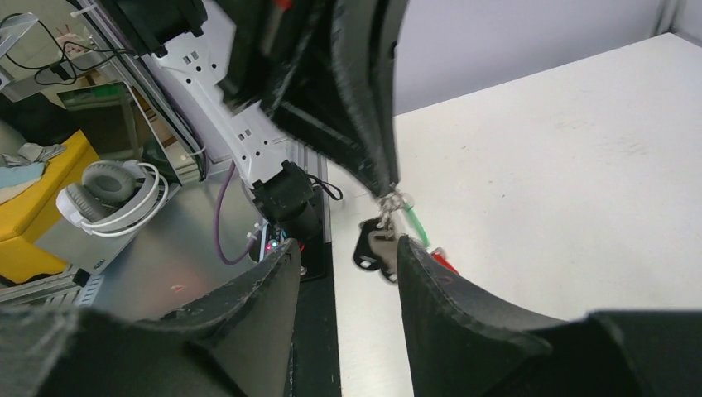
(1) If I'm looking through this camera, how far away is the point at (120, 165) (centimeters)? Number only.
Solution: 79
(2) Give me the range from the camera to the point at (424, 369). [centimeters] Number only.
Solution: 9
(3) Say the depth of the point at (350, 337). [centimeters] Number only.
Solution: 45
